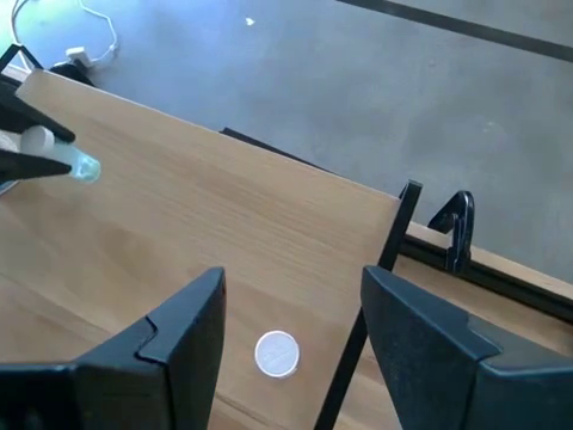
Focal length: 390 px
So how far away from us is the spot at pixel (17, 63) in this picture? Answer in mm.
Estimated at 394 millimetres.
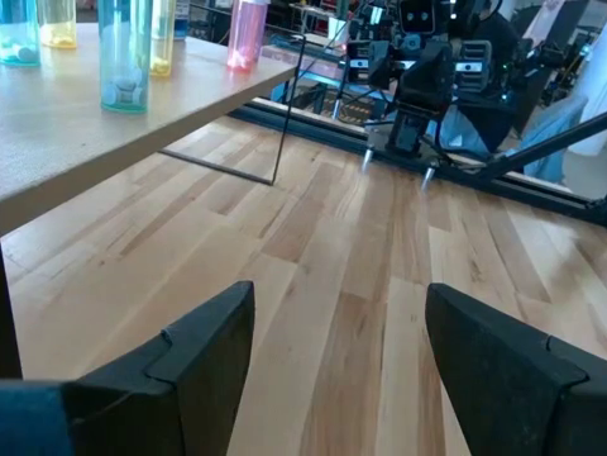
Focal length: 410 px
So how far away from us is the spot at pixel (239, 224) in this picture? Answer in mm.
Estimated at 424 millimetres.
